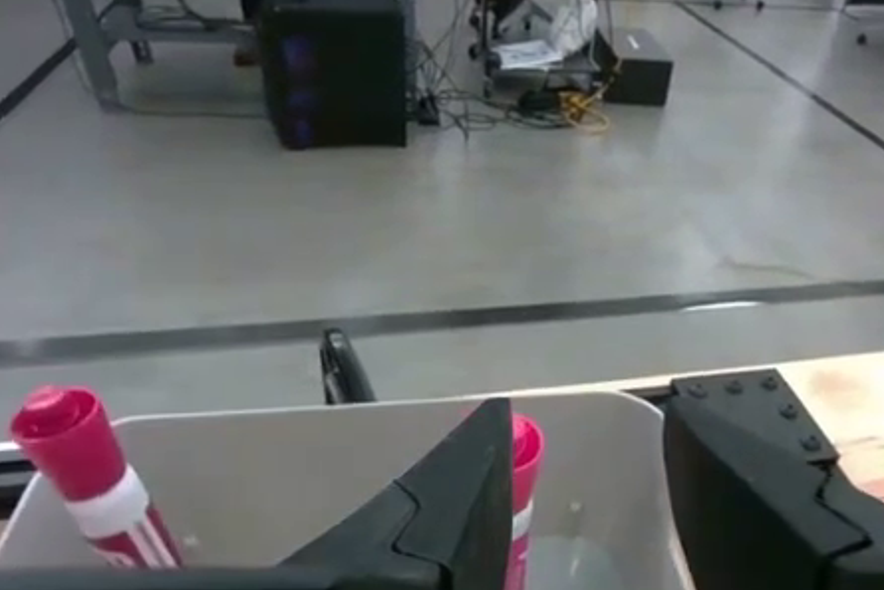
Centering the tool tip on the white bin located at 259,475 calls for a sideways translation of 11 centimeters to the left.
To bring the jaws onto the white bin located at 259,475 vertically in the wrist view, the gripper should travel 7 centimeters down.
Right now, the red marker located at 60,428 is 12 centimeters from the gripper tips.
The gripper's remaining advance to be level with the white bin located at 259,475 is 9 centimeters.
